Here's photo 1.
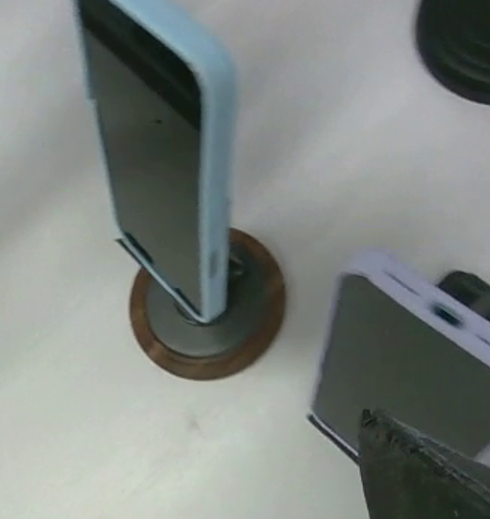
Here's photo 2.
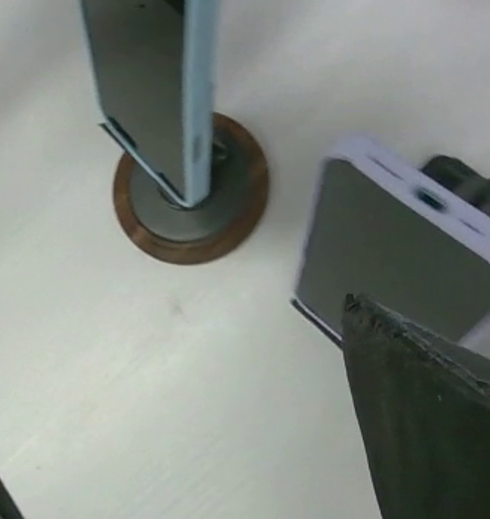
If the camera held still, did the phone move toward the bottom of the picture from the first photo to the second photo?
no
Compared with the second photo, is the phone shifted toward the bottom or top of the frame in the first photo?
bottom
